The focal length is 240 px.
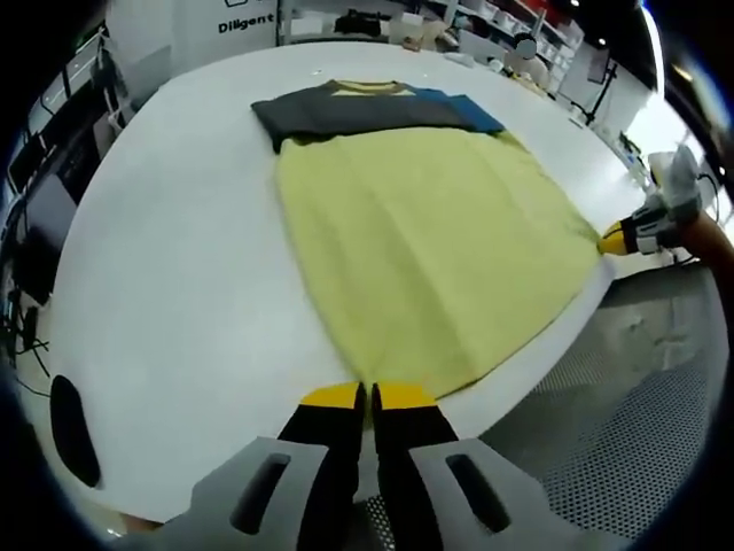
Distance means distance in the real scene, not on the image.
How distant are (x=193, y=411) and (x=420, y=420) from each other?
0.129 meters

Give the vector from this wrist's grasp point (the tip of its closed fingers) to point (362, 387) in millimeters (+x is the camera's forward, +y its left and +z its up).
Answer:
(-14, 2, -5)

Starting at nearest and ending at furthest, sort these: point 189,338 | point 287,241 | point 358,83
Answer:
point 189,338, point 287,241, point 358,83

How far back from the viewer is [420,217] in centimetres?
18.5

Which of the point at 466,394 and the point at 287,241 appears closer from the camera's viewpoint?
the point at 466,394

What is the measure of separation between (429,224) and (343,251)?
0.072m

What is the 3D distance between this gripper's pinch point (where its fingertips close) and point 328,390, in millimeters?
33

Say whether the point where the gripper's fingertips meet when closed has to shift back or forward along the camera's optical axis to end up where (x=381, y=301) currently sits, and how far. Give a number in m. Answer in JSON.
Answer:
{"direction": "forward", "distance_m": 0.023}

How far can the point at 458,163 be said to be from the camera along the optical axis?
0.767 feet

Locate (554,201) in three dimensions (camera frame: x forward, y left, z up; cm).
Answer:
(24.4, -23.9, 9.7)

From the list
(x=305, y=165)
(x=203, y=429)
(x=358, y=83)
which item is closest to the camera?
(x=203, y=429)

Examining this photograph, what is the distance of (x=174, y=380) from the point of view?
10.3cm

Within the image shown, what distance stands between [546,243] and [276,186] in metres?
0.260

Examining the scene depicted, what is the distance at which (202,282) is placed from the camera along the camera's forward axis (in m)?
0.136

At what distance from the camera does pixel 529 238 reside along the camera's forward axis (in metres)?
0.198

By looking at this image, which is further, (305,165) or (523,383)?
(305,165)

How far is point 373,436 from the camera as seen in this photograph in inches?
4.29

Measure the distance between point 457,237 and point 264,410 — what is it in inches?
7.00

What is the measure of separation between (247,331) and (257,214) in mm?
90

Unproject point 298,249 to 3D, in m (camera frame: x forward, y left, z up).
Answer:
(0.157, 0.049, 0.017)

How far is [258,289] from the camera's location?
5.54 inches

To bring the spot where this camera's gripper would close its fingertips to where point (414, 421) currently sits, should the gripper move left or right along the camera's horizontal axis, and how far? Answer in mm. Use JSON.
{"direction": "right", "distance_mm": 18}

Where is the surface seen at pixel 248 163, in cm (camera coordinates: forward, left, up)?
(19.6, 12.0, 10.8)

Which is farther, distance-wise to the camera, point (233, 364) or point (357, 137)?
point (357, 137)

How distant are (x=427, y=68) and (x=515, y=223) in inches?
24.27

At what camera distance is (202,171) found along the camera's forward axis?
0.611 feet

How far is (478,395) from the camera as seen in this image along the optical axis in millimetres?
128
